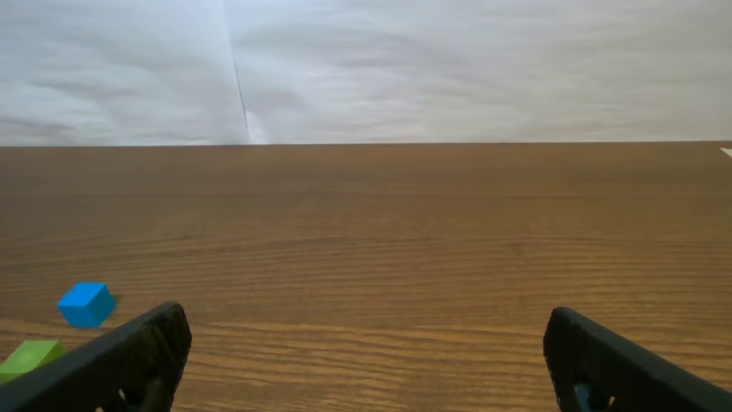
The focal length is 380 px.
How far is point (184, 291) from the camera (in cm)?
35.3
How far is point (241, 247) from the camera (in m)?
0.407
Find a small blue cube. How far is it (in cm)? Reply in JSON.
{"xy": [87, 303], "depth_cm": 30.9}
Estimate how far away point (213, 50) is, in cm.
56.8
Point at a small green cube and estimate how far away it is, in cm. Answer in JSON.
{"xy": [37, 353], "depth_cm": 26.5}
